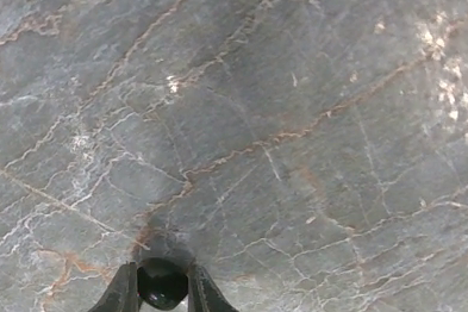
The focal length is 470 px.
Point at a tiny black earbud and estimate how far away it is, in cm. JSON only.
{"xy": [164, 281], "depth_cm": 14.9}
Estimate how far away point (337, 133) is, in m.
0.123
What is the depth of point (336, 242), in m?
0.137
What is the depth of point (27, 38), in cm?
13.2
